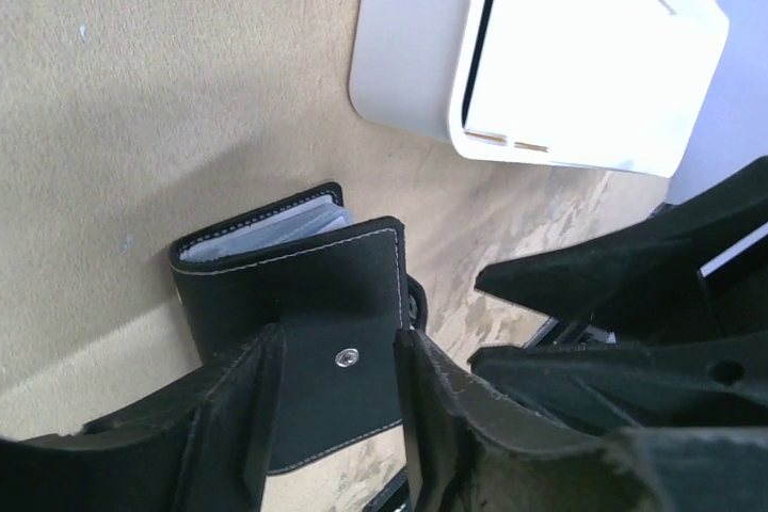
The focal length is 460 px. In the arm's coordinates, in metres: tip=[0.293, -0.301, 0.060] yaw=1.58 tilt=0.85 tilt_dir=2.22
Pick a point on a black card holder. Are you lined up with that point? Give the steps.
Black card holder: pixel (300, 267)
Where the gripper would land if lowered vertically: (320, 321)
Gap right in the picture: about -0.006 m
Gap up in the picture: about 0.021 m
Picture right, in the arm's axes = (cos(yaw), sin(yaw)) = (cos(1.58), sin(1.58)) = (-0.009, 1.000)
Picture up, in the arm's axes = (-sin(yaw), cos(yaw)) = (-1.000, -0.009)
Move = gap right * picture right + gap up * picture up = -0.006 * (-0.009, 1.000) + 0.021 * (-1.000, -0.009) = (-0.021, -0.006) m
New position = tip + move = (0.293, -0.301) + (-0.021, -0.006) = (0.272, -0.307) m
Distance to move = sqrt((-0.021)^2 + (-0.006)^2) = 0.022 m
Lined up (within 0.02 m)? 0.022 >= 0.02, so no
